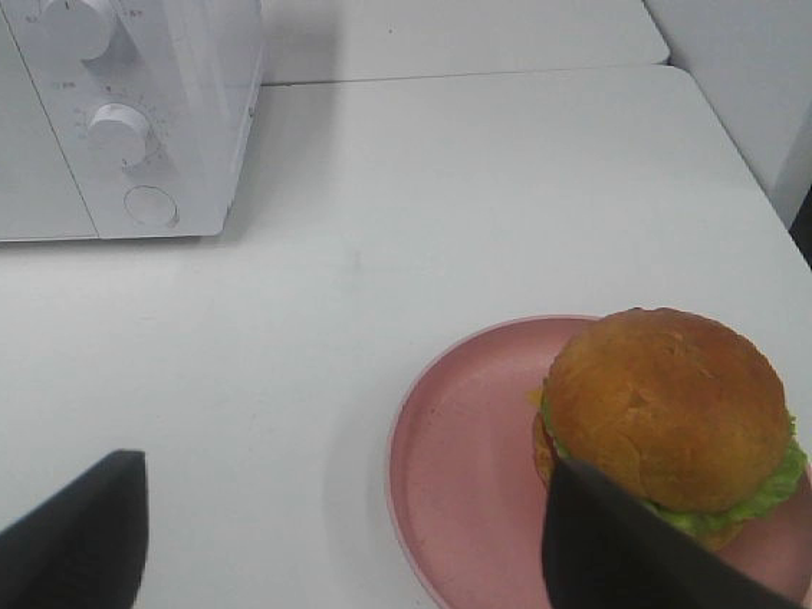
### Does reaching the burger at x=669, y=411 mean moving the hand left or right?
It's right for the burger at x=669, y=411.

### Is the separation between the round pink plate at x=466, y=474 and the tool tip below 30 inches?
Yes

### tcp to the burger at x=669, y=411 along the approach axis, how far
6.2 inches from the fingertips.

